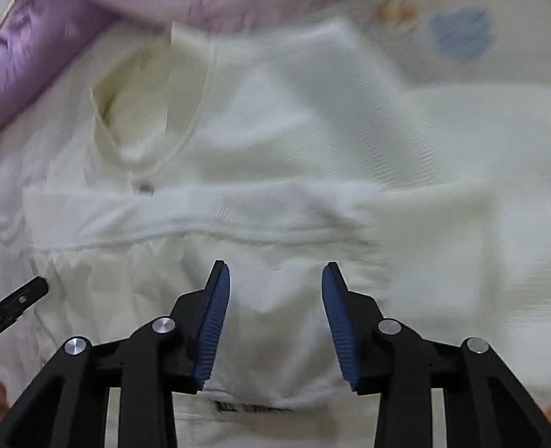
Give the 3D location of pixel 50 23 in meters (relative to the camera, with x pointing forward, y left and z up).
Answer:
(0.379, 0.464, 0.395)

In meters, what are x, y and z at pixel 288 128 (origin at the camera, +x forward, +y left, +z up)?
(0.234, -0.010, 0.076)

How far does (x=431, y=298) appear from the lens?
173 millimetres

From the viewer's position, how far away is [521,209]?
17.8 centimetres

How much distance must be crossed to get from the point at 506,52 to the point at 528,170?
120 mm

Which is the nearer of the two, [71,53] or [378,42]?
[378,42]

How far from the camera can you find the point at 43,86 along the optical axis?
458 millimetres

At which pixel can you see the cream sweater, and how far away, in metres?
(273, 149), 0.235 metres

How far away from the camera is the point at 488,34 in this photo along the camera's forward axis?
0.639 ft

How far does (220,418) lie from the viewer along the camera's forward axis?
0.722 feet

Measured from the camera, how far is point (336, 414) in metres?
0.188

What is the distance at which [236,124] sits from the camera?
251 mm

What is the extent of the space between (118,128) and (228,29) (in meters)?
0.183

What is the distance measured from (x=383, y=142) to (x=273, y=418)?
0.230 metres

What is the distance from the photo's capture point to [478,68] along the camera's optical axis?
199 millimetres

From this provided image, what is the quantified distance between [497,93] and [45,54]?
2.402 ft

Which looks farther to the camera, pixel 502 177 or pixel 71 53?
pixel 71 53

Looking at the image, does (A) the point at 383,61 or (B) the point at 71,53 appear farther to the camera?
(B) the point at 71,53
